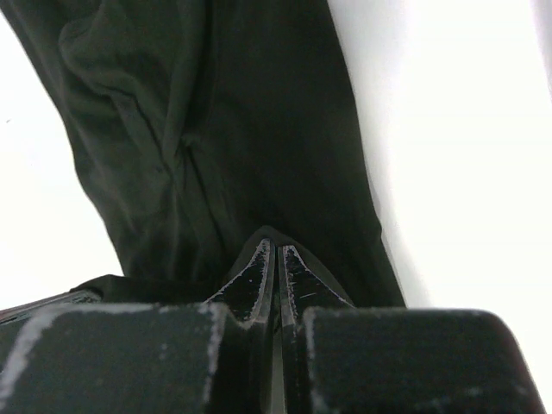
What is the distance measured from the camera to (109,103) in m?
0.231

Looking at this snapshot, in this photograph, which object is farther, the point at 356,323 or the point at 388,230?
the point at 388,230

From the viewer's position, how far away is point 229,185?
0.737ft

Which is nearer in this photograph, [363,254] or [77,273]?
[363,254]

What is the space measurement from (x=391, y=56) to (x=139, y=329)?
181 millimetres

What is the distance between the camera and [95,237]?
1.104 feet

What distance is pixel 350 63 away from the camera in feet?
0.601

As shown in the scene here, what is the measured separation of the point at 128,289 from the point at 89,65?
14.9 centimetres

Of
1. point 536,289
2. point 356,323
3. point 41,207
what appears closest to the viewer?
point 356,323

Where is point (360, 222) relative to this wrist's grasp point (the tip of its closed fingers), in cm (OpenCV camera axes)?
(5.1, -0.6, 5.2)

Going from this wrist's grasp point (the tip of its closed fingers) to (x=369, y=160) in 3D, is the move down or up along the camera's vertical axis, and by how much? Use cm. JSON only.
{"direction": "up", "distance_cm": 4.2}

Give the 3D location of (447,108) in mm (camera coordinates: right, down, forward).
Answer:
(85, -48, 168)

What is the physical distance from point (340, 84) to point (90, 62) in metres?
0.146

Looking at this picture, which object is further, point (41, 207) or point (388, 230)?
point (41, 207)

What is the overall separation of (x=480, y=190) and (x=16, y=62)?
1.287 feet

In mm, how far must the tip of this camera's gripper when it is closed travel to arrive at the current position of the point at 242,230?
86

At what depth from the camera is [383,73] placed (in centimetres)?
17.7

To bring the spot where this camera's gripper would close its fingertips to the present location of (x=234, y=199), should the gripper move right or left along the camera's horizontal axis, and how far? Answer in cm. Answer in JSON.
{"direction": "left", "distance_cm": 2.8}

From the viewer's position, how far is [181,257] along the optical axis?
0.879 ft

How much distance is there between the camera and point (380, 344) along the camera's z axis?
0.103 feet

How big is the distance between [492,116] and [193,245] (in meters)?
0.208

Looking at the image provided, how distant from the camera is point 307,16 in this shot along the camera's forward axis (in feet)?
0.589

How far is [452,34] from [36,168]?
15.29 inches

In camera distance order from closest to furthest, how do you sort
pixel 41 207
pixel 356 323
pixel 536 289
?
pixel 356 323 < pixel 536 289 < pixel 41 207

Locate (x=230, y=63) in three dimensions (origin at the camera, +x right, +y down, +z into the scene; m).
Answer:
(-0.028, -0.084, 0.201)

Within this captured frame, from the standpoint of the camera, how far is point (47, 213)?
0.365 metres

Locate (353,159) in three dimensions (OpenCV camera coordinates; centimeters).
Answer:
(4.3, -2.6, 19.3)
